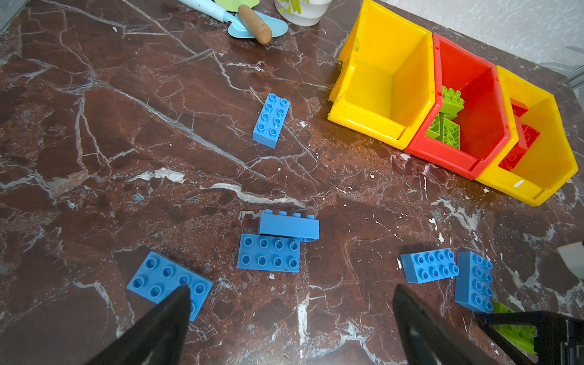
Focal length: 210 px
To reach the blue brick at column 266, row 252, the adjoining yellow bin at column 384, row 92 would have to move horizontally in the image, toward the left.
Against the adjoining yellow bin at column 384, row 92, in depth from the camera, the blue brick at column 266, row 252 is closer.
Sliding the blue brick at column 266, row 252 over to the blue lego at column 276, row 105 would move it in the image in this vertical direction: up.
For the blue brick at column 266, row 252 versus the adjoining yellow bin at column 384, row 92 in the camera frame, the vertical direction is down.
